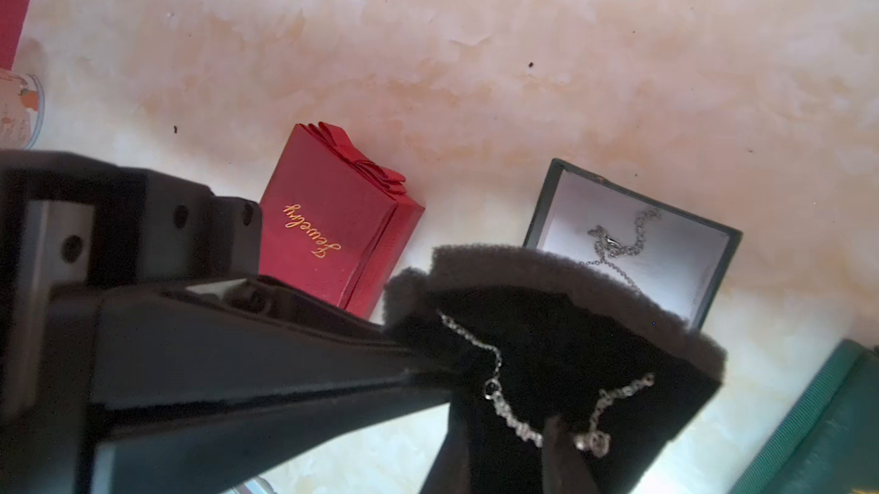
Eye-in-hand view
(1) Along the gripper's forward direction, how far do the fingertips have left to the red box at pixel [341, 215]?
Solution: Around 0.132 m.
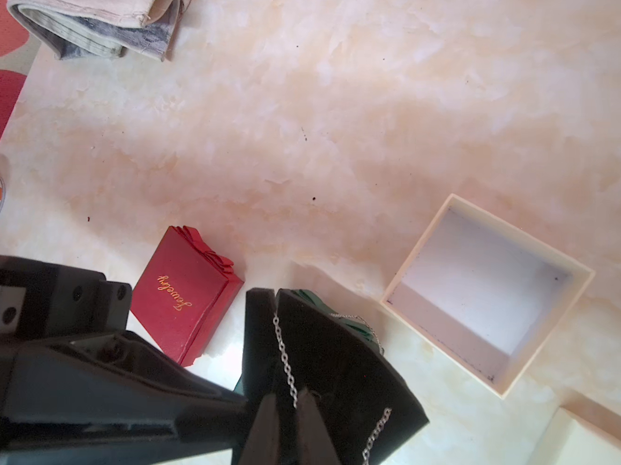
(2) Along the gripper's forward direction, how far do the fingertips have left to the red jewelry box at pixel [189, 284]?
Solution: Around 0.161 m.
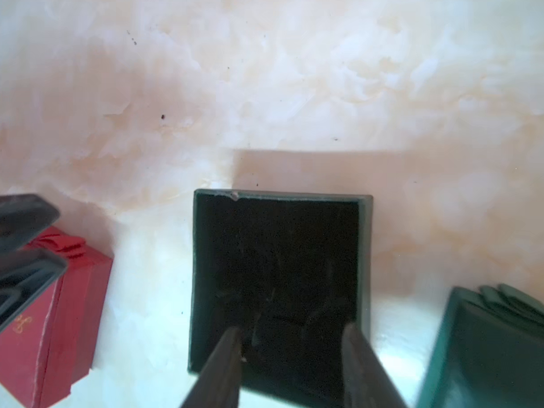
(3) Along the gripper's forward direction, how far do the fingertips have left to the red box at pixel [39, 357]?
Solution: Around 0.046 m.
